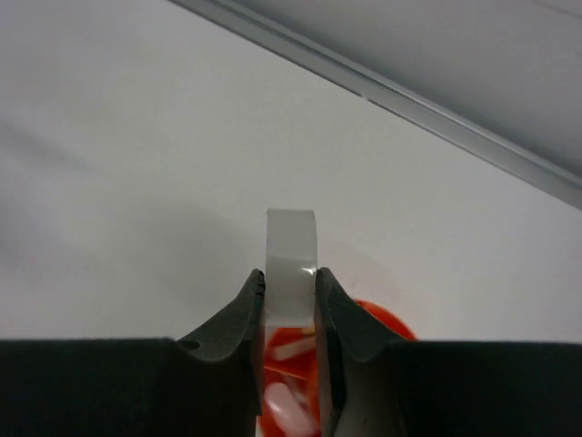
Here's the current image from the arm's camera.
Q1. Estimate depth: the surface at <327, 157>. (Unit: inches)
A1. 17.0 inches.

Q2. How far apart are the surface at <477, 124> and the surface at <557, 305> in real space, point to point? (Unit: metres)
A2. 0.243 metres.

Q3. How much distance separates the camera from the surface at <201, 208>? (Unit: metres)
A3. 0.411 metres.

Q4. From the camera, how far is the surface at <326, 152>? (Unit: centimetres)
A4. 43.3 centimetres.

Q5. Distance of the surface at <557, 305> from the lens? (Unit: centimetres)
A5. 40.7 centimetres.

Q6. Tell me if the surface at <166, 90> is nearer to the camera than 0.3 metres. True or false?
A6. False.

